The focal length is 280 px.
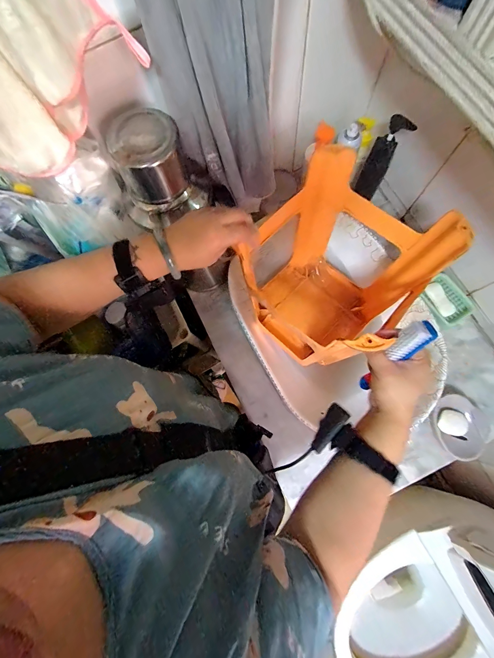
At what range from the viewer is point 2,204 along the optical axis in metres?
0.35

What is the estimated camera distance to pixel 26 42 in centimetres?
25.5

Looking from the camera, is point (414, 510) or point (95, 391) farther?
point (414, 510)

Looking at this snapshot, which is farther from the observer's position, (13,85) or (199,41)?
(199,41)

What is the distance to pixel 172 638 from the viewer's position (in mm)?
181

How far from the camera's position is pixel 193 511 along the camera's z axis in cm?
25.8

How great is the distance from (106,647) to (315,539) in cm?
24.7

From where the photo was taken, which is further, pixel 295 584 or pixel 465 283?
pixel 465 283

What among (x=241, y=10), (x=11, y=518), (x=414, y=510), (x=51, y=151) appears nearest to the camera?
(x=11, y=518)

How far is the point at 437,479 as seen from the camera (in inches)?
43.60

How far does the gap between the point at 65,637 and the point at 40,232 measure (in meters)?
0.47

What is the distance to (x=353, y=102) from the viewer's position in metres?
0.64

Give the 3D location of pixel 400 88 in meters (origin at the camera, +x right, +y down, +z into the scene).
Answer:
(0.320, -0.502, 0.586)

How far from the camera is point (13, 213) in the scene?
365 millimetres

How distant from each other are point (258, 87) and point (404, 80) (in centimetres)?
40.0

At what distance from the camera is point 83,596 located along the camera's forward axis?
17.2cm

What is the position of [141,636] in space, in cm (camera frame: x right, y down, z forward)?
(-6.5, 19.1, 17.4)

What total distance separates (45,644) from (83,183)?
1.521ft

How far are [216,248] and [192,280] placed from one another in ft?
1.14

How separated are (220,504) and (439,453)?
558mm

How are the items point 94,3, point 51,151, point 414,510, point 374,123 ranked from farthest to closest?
point 414,510, point 374,123, point 51,151, point 94,3

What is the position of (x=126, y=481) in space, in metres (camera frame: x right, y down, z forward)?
(-0.108, 0.136, 0.250)

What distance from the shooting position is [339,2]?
0.49 m
